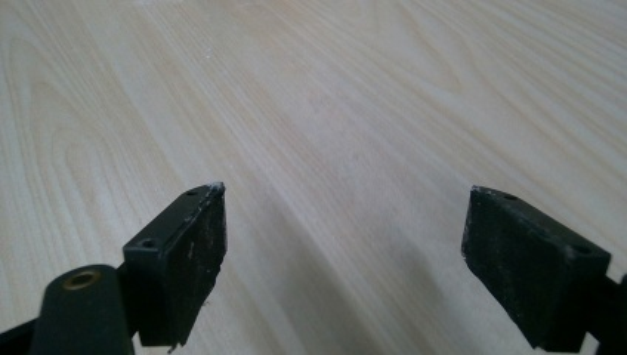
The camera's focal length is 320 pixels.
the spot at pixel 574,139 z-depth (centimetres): 14.5
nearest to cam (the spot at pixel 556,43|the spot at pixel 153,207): spot at pixel 153,207
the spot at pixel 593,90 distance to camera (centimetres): 15.5
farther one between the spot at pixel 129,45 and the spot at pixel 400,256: spot at pixel 129,45
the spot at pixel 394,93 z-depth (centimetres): 16.0
